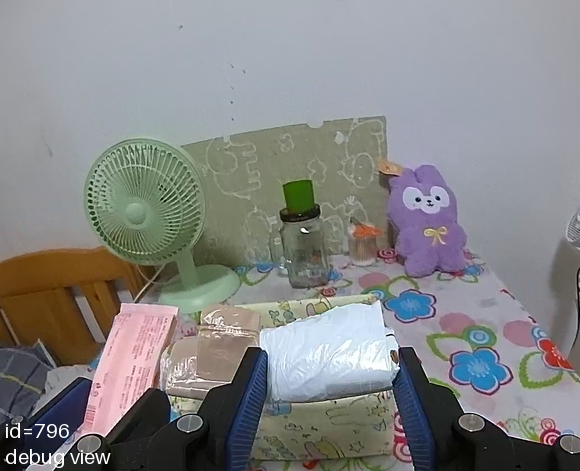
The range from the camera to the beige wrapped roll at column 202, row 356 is 121mm.
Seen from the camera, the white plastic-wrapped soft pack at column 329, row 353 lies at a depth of 110mm.
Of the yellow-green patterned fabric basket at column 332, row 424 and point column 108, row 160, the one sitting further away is point column 108, row 160.
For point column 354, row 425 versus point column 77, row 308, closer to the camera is point column 354, row 425.
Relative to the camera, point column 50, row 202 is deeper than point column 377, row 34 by 163mm.
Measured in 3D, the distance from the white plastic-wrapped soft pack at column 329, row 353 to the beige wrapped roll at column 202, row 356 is 48mm.
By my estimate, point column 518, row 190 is 657mm from the camera.
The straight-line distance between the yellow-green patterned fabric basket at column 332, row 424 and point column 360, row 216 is 514mm.
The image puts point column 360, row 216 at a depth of 714mm.
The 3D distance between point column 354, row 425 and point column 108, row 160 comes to 490mm.
